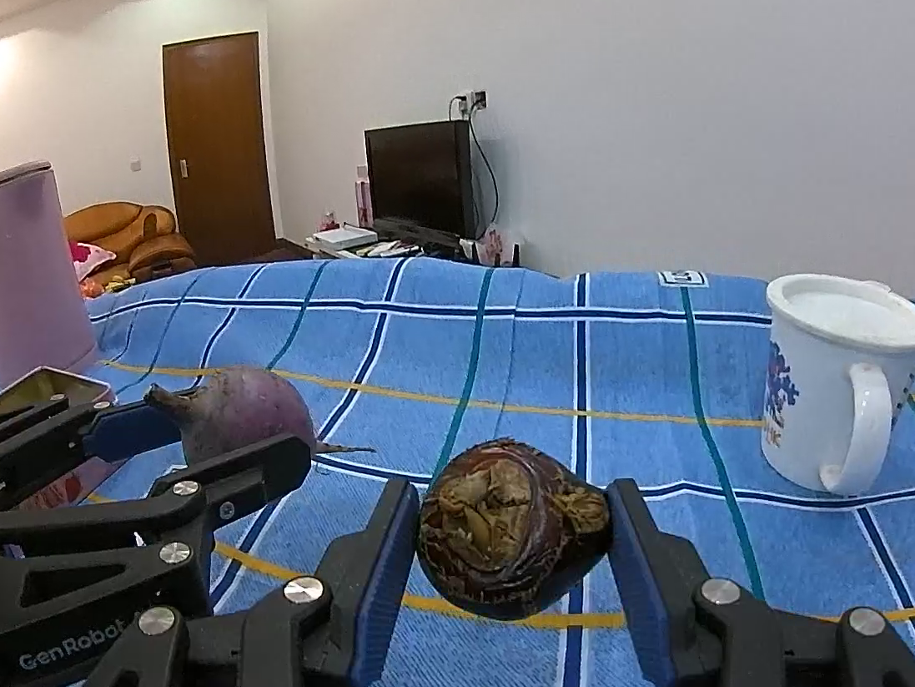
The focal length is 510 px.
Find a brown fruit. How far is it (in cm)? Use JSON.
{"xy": [512, 528], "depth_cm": 10.3}
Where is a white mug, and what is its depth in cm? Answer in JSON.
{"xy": [851, 344], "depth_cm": 19.4}
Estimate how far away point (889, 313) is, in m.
0.218
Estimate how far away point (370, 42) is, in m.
2.215
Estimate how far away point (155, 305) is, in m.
0.442
